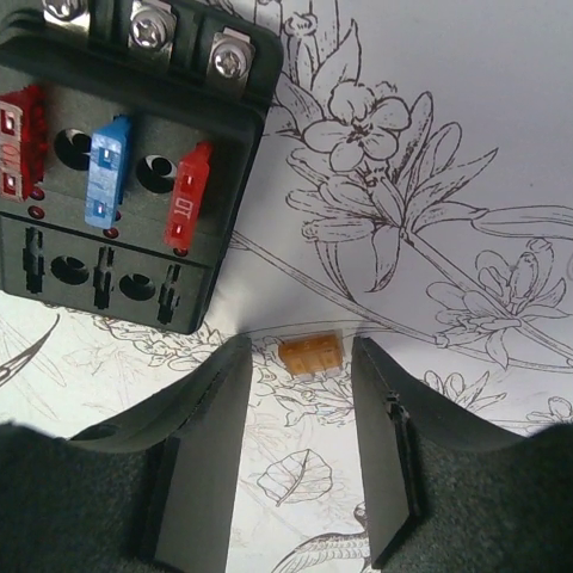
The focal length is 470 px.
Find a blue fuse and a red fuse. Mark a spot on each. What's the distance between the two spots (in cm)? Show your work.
Blue fuse: at (111, 137), depth ≈ 7.7 cm
Red fuse: at (193, 167), depth ≈ 8.1 cm
Offset across the image ≈ 1.3 cm
Depth offset = 8.1 − 7.7 = 0.4 cm
Distance = √(offset across the image² + depth offset²) = √(1.3² + 0.4²) = 1.4 cm
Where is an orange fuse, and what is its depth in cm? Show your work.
Location: (310, 355)
Edge pixels: (282, 361), (340, 348)
Size in pixels = √((340 − 282)² + (361 − 348)²) = 59 px
Real size ≈ 1.9 cm
Depth = focal length × real size / size in pixels = 470 × 1.9 / 59 = 15.1 cm
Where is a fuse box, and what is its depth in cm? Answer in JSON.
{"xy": [122, 110], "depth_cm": 8.2}
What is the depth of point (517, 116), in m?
0.105
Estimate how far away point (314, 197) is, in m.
0.118
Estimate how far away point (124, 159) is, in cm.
8.3
